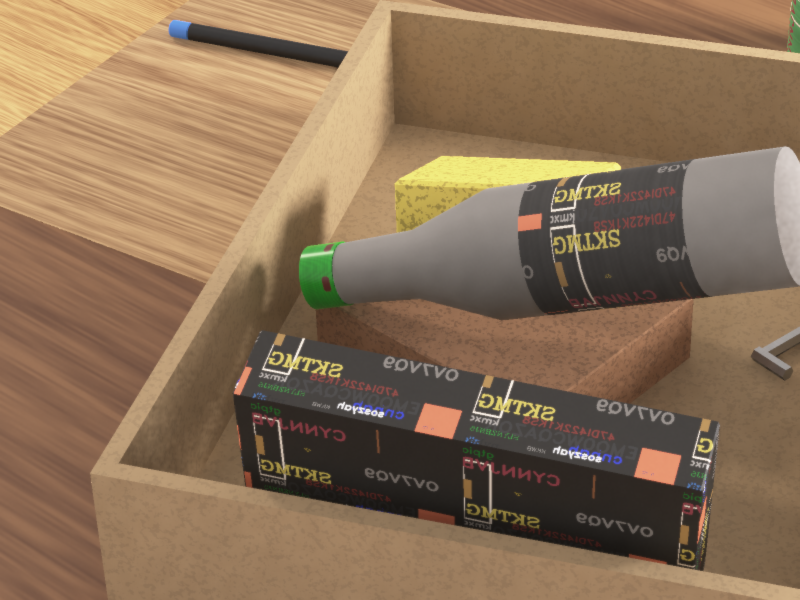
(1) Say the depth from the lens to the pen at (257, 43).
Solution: Approximately 52.5 inches.
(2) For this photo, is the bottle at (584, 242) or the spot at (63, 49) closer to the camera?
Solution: It's the bottle at (584, 242).
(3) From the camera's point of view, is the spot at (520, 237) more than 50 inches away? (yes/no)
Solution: No
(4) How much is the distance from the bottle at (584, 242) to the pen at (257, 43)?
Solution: Looks like 16.0 inches.
